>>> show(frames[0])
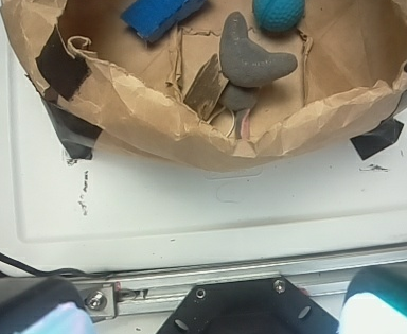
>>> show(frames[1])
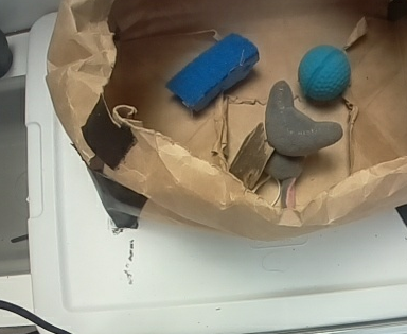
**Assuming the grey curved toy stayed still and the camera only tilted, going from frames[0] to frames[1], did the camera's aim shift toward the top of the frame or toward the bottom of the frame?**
Toward the top of the frame.

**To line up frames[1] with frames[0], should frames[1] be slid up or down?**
Up.

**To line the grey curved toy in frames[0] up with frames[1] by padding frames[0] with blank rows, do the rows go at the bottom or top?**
Top.

